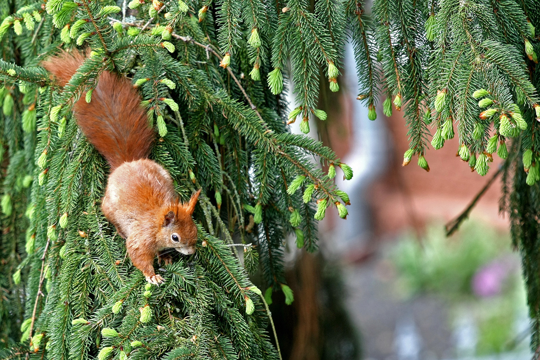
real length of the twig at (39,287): 5 in.
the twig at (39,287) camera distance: 37 in.
